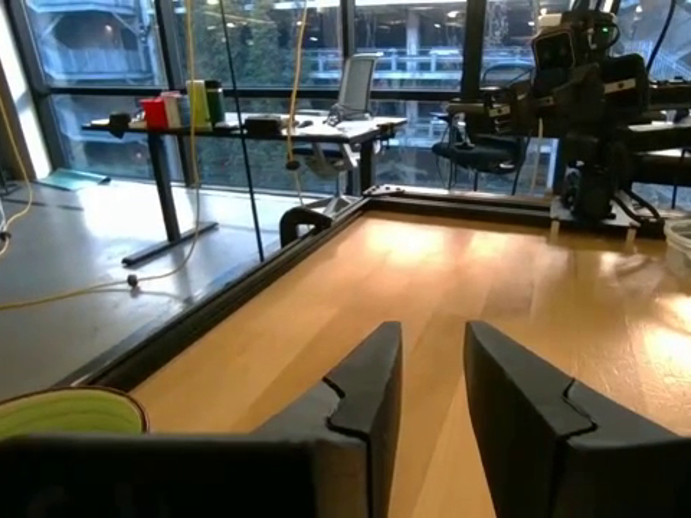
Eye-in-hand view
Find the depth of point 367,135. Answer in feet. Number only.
6.9

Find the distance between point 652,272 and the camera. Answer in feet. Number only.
1.8

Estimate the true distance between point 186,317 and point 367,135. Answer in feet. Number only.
5.8

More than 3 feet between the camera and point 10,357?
Yep

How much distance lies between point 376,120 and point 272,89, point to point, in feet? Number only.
4.5

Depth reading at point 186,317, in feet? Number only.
1.5

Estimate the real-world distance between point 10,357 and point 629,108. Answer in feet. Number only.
7.5

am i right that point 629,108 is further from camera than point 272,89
Nope

